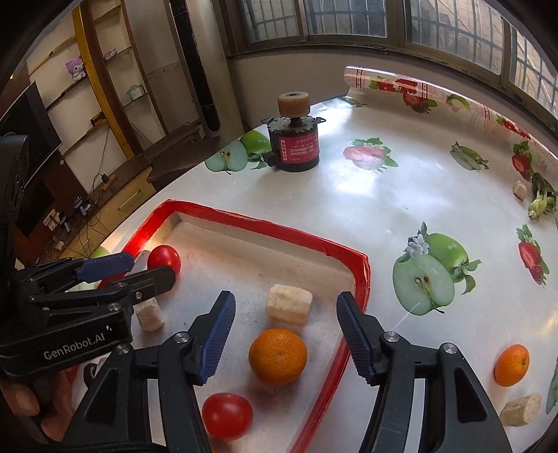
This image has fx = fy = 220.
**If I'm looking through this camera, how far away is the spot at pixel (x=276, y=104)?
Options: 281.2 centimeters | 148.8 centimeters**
148.8 centimeters

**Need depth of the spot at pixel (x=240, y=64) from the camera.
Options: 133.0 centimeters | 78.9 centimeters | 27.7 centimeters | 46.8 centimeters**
133.0 centimeters

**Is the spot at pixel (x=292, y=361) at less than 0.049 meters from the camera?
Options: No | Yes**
No

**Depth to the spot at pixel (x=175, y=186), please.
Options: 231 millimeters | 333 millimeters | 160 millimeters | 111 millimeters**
231 millimeters

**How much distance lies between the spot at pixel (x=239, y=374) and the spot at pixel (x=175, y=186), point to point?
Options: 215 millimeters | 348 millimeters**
215 millimeters

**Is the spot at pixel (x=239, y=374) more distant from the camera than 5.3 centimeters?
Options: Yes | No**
Yes

